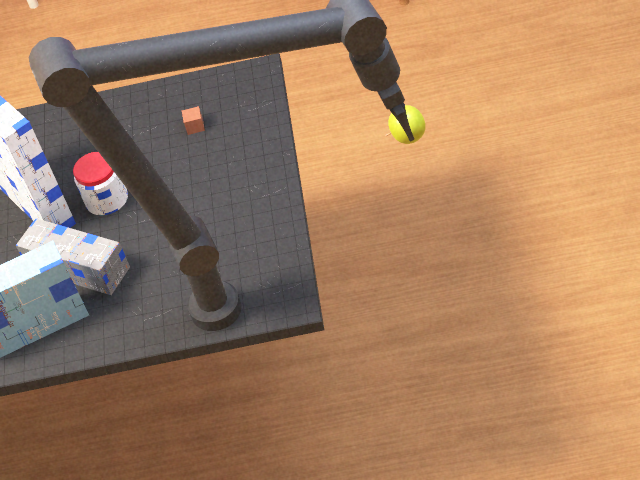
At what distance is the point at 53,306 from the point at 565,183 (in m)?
1.45

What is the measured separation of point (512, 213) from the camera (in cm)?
351.7

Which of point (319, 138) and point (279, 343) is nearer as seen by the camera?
point (279, 343)

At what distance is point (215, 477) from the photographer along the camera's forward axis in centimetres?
318.2

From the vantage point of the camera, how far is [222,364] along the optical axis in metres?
3.38

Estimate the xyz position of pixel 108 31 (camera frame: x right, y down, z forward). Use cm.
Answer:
(-61.2, -60.3, 421.0)

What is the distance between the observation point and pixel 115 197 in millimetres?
2790

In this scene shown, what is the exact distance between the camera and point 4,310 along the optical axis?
8.400 ft

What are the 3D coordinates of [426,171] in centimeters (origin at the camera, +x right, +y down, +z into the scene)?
(26.7, -17.2, 365.2)

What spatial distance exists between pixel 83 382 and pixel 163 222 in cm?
113.4

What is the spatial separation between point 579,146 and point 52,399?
4.671 feet

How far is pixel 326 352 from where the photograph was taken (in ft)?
10.98

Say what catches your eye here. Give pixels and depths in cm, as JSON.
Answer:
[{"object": "jar", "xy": [99, 185], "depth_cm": 275.5}, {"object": "box", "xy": [80, 254], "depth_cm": 266.2}]

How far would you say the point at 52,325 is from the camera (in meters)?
2.64

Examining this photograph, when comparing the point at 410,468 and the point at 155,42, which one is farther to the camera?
the point at 410,468

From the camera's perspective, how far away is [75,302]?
262.5cm

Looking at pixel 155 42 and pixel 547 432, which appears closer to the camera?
pixel 155 42

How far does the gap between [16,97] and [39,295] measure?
1640 millimetres
